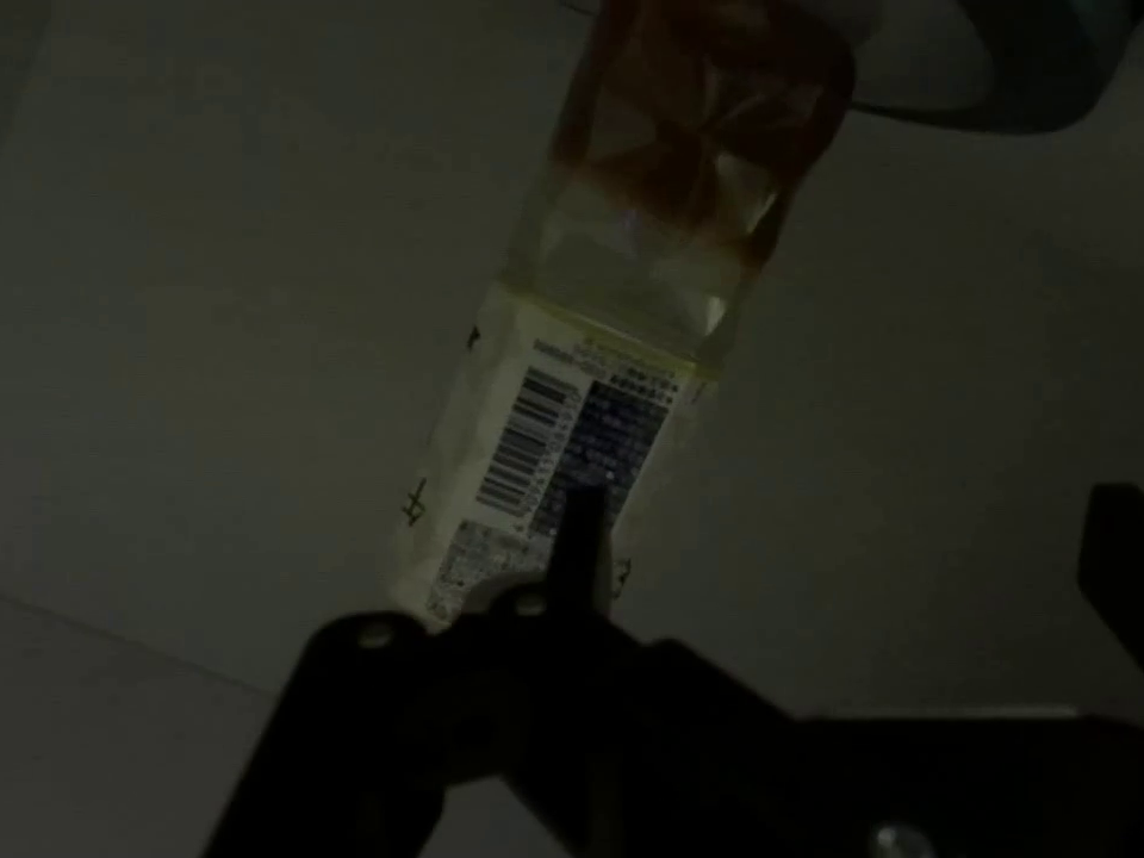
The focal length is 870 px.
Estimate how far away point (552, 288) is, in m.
0.206
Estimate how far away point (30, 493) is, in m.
0.387
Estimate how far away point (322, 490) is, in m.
0.397
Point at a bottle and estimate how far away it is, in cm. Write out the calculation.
Position in the image: (633, 322)
Edge pixels: (499, 268), (725, 356)
Span in pixels = √((725 - 499)² + (356 - 268)²) = 243 px
Physical span ≈ 5.9 cm
Distance = focal length × physical span / span in pixels = 870 × 5.9 / 243 = 21.1 cm
